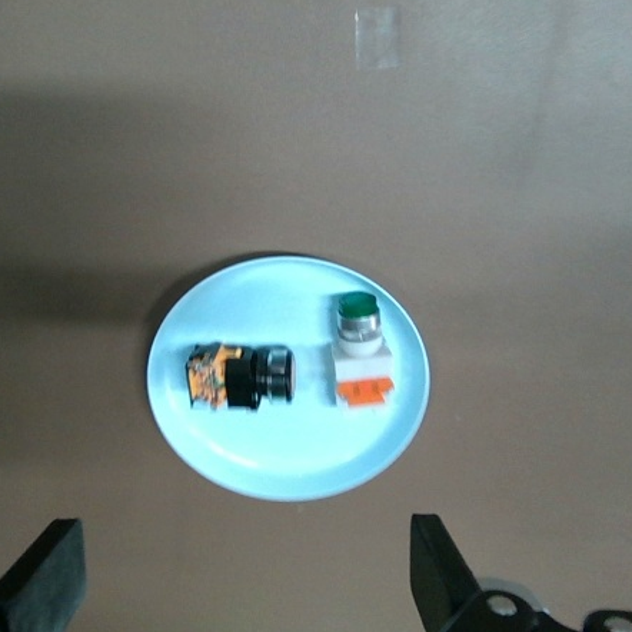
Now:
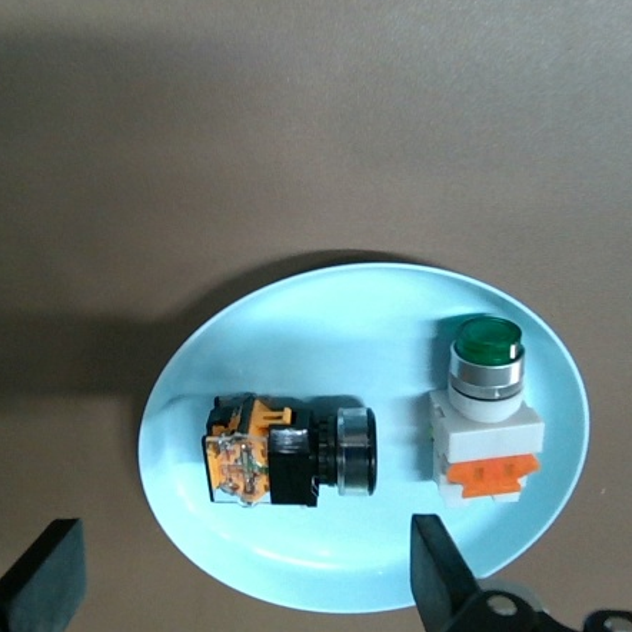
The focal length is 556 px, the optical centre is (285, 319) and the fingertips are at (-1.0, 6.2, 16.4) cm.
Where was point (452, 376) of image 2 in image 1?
[338, 328]
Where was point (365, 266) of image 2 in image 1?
[282, 257]
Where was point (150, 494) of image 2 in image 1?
[153, 403]
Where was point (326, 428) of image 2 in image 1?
[261, 360]
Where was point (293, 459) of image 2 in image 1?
[240, 379]
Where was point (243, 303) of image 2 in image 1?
[211, 279]
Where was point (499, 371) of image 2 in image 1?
[364, 322]
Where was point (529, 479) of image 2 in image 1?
[389, 394]
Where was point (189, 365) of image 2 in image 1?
[179, 320]
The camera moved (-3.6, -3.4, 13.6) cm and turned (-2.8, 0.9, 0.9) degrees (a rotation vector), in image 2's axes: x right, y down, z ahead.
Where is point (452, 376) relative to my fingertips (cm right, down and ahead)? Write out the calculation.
Same point in image 1: (338, 328)
Lens distortion: small
With the camera's turn undone = (338, 328) rotated by (2.8, -0.9, -0.9) degrees = (329, 300)
Parallax in x = 329 - 452 = -123 px
Pixels from centre = 329 - 285 = 44 px
Depth = (focal length · move right - pixels from centre · move ahead) / parallax = (556 · (-3.6) - 44 · 13.6) / (-123) = (-2001.6 - 598.4) / (-123) = -2600 / (-123) = 21.1 cm
Right of the camera = (x - centre x) · depth / focal length = (452 - 285) · 21.1 / 556 = 6.3 cm
Down from the camera = (y - centre y) · depth / focal length = (376 - 319) · 21.1 / 556 = 2.2 cm
From the fingertips = (right, down, depth) - fingertips = (6.3, 2.2, 21.1) - (-1.0, 6.2, 16.4) = (7.3, -4.0, 4.7) cm
Between the fingers? no
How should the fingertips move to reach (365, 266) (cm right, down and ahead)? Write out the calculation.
Same point in image 1: (282, 257)
Lens distortion: small
With the camera's turn undone = (282, 257) rotated by (2.8, -0.9, -0.9) degrees = (272, 229)
Parallax in x = 272 - 365 = -93 px
Pixels from centre = 272 - 285 = -13 px
Depth = (focal length · move right - pixels from centre · move ahead) / parallax = (556 · (-3.6) - (-13) · 13.6) / (-93) = (-2001.6 - (-176.8)) / (-93) = -1824.8 / (-93) = 19.6 cm
Right of the camera = (x - centre x) · depth / focal length = (365 - 285) · 19.6 / 556 = 2.8 cm
Down from the camera = (y - centre y) · depth / focal length = (266 - 319) · 19.6 / 556 = -1.9 cm
From the fingertips = (right, down, depth) - fingertips = (2.8, -1.9, 19.6) - (-1.0, 6.2, 16.4) = (3.8, -8.1, 3.2) cm
Between the fingers? no
